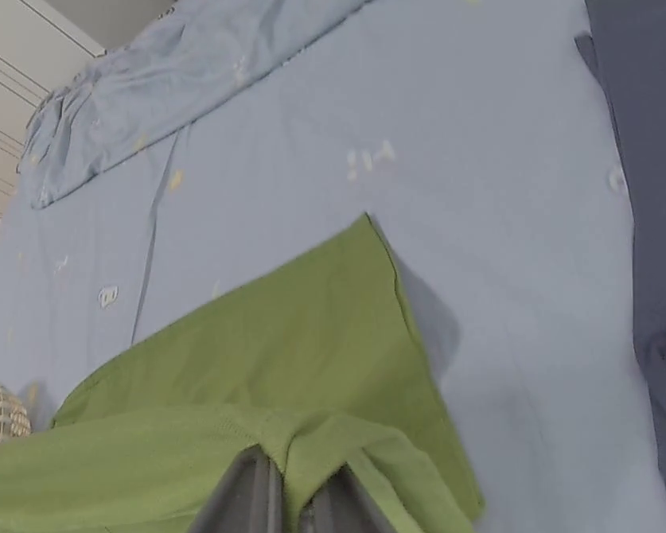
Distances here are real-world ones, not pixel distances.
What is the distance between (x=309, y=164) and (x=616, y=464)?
0.360m

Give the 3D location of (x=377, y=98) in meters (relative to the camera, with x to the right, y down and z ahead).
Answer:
(0.049, -0.172, 0.406)

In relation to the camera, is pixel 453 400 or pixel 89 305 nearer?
pixel 453 400

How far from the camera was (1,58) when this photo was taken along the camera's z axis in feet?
3.299

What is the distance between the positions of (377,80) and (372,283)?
0.232m

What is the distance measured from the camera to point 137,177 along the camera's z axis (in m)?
0.619

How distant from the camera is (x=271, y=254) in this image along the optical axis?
396 mm

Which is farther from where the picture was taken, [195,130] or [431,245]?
[195,130]

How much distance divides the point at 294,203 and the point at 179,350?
0.189m

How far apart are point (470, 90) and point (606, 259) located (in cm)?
19.3

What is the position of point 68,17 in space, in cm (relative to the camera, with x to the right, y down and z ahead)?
(-76.2, -72.9, 92.7)

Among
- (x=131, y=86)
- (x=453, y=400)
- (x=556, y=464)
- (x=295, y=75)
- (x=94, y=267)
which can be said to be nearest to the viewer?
(x=556, y=464)

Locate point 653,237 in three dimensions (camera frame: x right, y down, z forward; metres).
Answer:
(0.205, -0.015, 0.229)

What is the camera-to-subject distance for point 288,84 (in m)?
0.499

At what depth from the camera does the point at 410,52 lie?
0.408 m

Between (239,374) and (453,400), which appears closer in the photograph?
(453,400)

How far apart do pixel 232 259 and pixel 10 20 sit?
1216mm

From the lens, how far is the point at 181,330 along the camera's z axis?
40.7 centimetres

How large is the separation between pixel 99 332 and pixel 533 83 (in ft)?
1.898

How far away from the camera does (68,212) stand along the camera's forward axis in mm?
743

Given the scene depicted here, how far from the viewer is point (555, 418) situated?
0.755 feet

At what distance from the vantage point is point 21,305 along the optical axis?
0.698 metres

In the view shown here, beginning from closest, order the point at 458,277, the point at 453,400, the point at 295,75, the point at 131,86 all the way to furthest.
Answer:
the point at 453,400 < the point at 458,277 < the point at 295,75 < the point at 131,86
